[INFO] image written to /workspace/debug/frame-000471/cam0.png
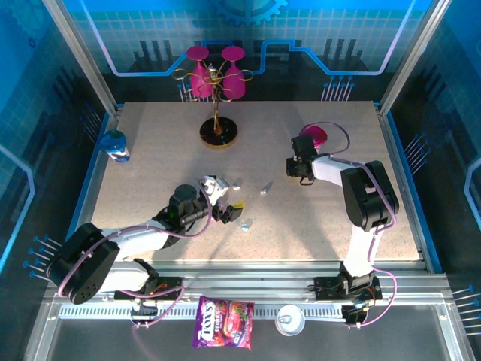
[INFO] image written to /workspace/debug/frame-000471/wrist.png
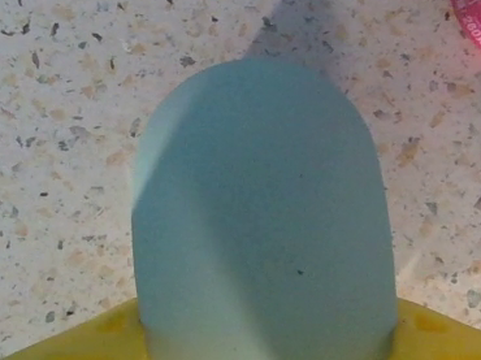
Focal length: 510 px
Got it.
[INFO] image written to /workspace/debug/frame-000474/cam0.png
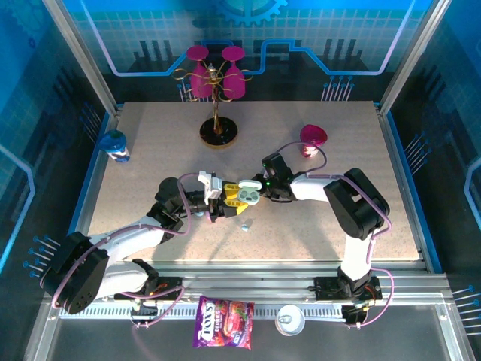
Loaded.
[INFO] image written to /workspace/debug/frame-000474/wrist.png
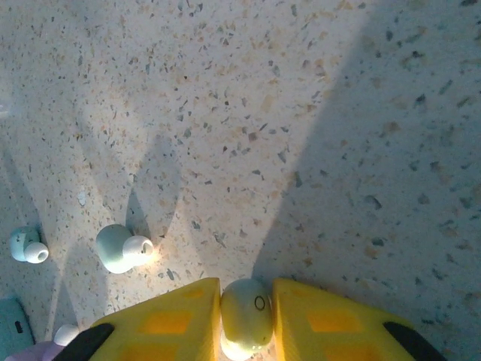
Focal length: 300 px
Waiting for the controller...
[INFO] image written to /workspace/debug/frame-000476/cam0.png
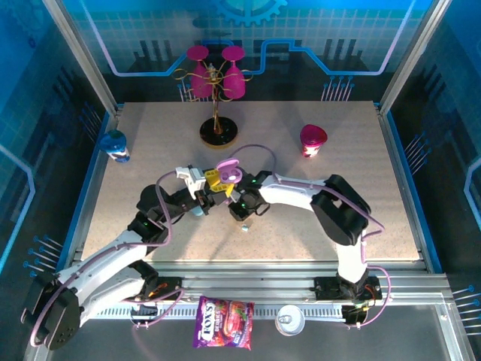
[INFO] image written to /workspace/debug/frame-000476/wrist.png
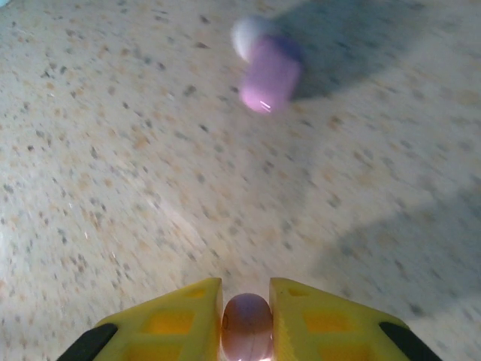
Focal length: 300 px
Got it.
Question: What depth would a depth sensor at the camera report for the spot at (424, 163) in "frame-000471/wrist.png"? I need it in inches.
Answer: around 4.0 inches

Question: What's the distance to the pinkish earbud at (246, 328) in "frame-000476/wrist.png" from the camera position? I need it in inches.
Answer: around 3.3 inches

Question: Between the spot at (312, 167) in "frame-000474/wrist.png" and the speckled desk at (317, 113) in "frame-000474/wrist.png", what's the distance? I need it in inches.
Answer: around 0.6 inches

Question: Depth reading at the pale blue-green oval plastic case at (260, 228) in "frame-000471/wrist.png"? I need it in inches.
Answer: around 3.1 inches

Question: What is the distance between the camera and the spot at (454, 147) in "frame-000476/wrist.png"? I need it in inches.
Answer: around 3.4 inches

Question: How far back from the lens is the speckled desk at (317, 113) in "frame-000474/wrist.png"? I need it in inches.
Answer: around 3.3 inches

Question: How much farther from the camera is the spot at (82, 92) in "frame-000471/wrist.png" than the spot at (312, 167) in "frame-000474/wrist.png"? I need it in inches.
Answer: 0.9 inches

